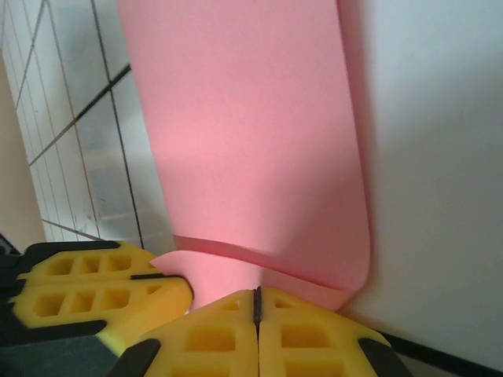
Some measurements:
The fingertips will meet the pink sheet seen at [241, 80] after a gripper-frame move of 0.5 cm left, 6.1 cm up and 2.5 cm forward.
